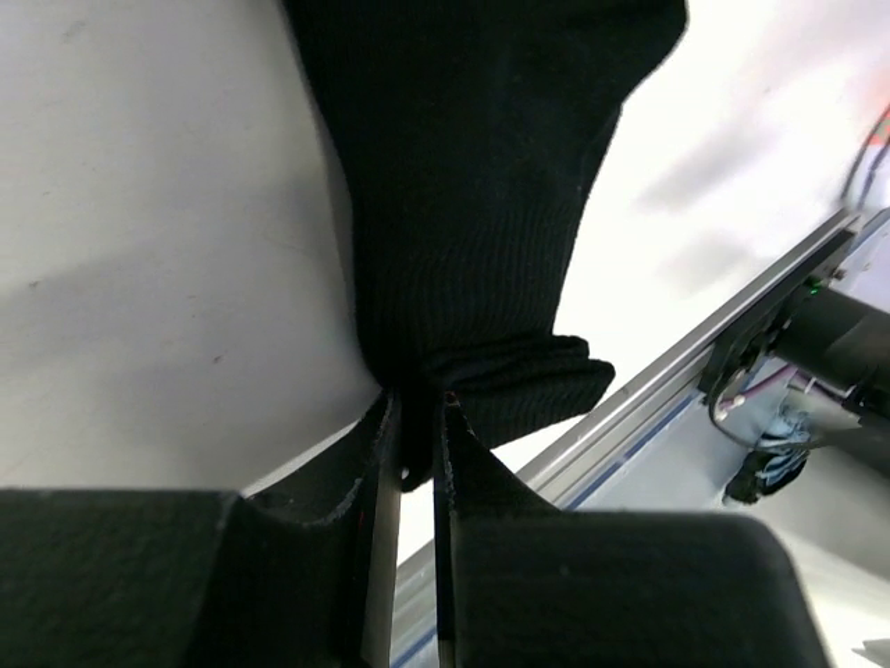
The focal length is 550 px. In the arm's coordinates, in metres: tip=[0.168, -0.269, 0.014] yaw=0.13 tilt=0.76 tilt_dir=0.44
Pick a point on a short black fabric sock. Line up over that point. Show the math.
Short black fabric sock: pixel (470, 110)
Going straight down, the gripper lands at: (400, 385)
Error right in the image ~ 0.016 m
Error up in the image ~ 0.074 m
Image right, in the arm's axes = (cos(yaw), sin(yaw)) = (cos(0.13), sin(0.13)) = (0.992, 0.130)
Image up, in the arm's axes = (-sin(yaw), cos(yaw)) = (-0.130, 0.992)
Move = error right * image right + error up * image up = 0.016 * (0.992, 0.130) + 0.074 * (-0.130, 0.992) = (0.006, 0.075) m
Goal = tip + move = (0.168, -0.269) + (0.006, 0.075) = (0.174, -0.194) m
Distance to move = sqrt(0.006**2 + 0.075**2) = 0.075 m
Lined up before the move (within 0.02 m)? 0.075 >= 0.02, so no
